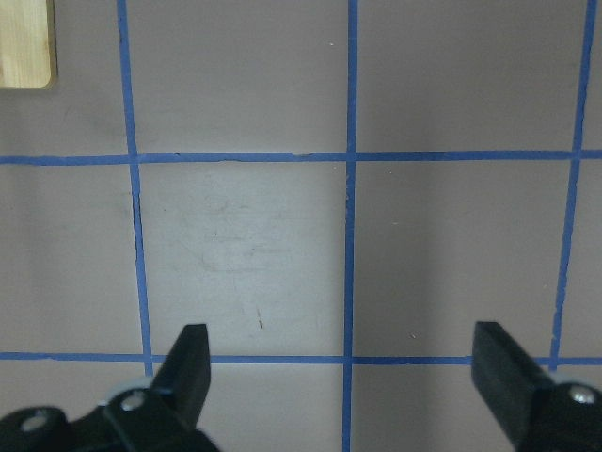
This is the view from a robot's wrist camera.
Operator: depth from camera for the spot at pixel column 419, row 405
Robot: Looks like 525mm.
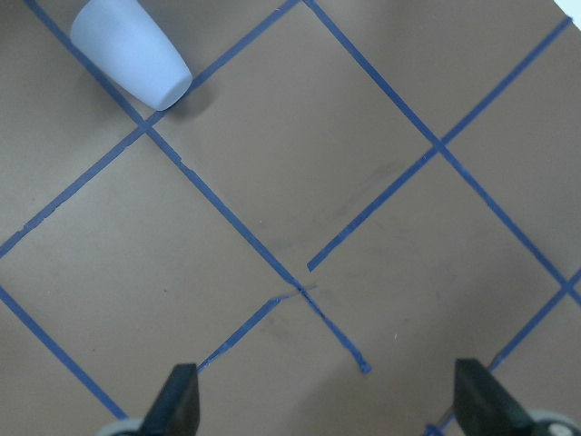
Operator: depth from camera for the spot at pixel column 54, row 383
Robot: Looks like 447mm.
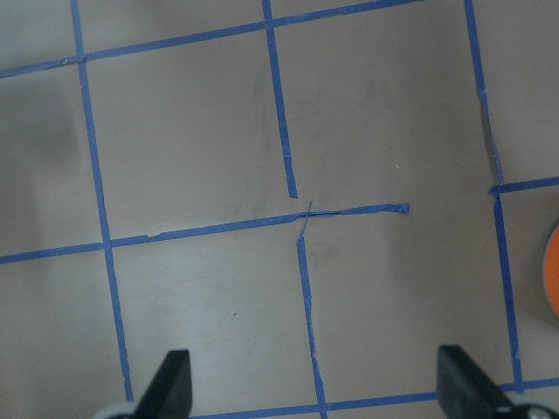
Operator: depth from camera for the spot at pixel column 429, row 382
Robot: Looks like 481mm.
